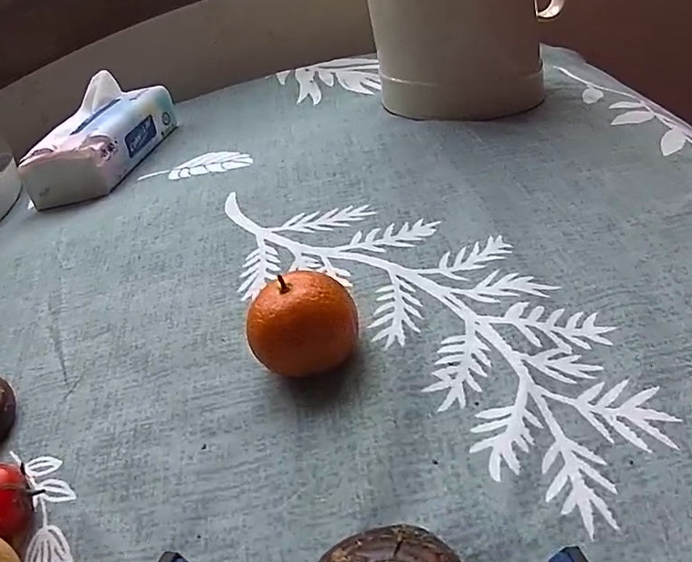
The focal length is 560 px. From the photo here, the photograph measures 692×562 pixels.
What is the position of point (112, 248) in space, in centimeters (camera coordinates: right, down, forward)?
(-14.1, -2.5, 32.3)

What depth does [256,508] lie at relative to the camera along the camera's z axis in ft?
0.528

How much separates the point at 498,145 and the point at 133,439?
258 mm

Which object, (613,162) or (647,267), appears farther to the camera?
(613,162)

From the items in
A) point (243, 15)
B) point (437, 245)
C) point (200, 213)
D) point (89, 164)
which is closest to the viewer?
point (437, 245)

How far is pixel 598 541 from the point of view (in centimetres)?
12.6

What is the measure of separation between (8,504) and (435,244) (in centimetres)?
20.9

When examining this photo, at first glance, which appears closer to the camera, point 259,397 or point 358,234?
point 259,397

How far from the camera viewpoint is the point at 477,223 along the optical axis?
10.27 inches

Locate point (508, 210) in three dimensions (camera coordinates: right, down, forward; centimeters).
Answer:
(7.8, -3.7, 26.6)

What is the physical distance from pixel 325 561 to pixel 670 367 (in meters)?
0.132

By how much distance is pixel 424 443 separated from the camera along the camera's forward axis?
16.8 centimetres

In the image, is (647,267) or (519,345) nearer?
(519,345)

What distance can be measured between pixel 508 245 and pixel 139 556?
7.53 inches

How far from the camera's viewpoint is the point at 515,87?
372 millimetres

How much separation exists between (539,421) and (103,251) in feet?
0.887

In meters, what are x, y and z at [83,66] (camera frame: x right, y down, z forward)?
(-0.313, -0.277, 0.599)

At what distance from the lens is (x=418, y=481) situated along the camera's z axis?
0.518 feet

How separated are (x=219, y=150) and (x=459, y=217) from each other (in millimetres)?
225

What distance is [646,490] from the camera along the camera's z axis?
0.443 ft

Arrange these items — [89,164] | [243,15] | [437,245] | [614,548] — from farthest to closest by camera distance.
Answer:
[243,15], [89,164], [437,245], [614,548]

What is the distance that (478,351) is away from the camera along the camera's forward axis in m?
0.195

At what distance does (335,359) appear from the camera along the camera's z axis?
0.640 feet
